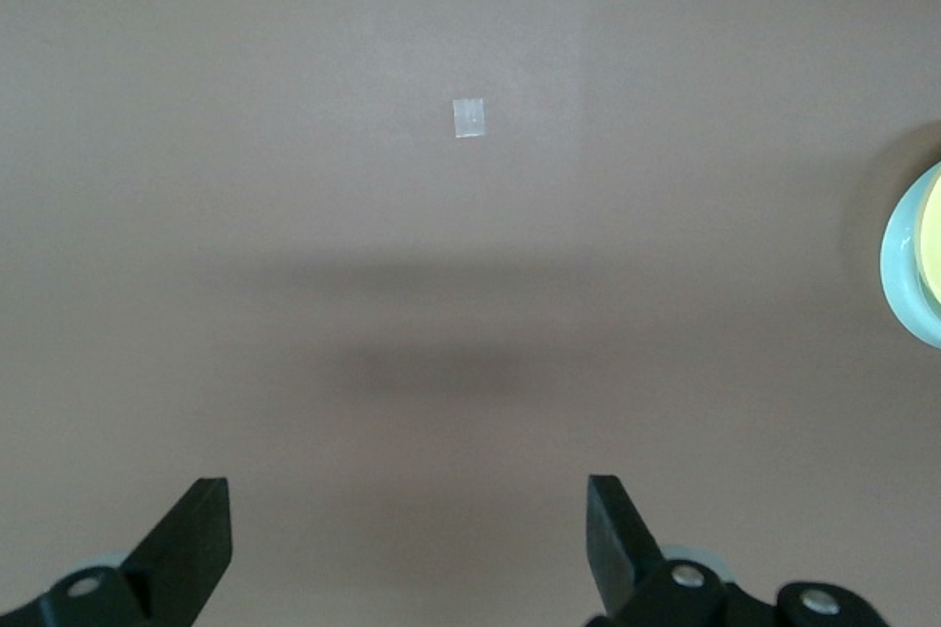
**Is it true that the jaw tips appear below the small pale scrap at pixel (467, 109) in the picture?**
Yes.

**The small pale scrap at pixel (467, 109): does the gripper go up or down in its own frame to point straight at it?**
Up.

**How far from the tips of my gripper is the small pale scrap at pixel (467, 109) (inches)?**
14.7 in.

